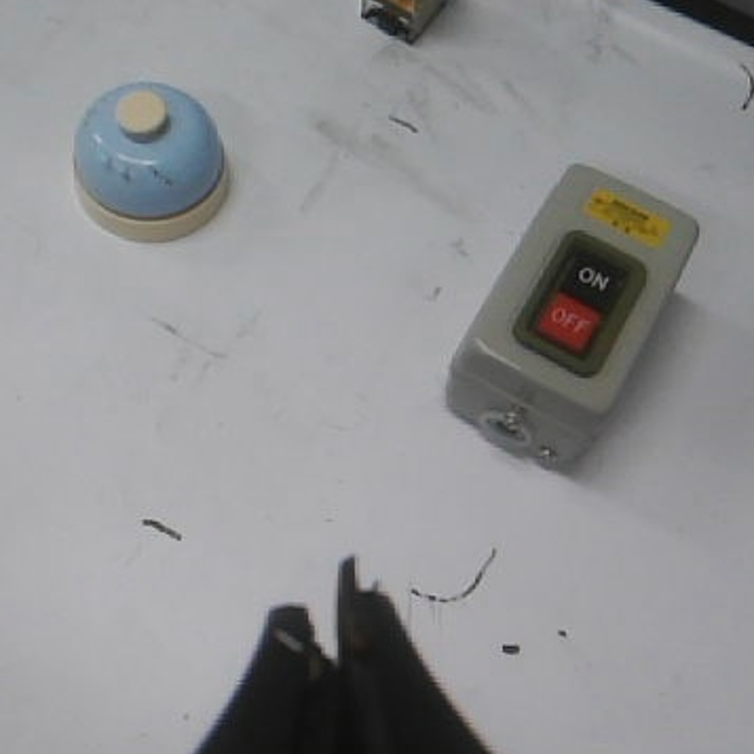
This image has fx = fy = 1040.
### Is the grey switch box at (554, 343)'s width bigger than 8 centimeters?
No

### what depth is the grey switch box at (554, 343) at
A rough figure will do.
36 centimeters

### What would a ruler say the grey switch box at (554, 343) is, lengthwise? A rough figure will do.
11 centimeters

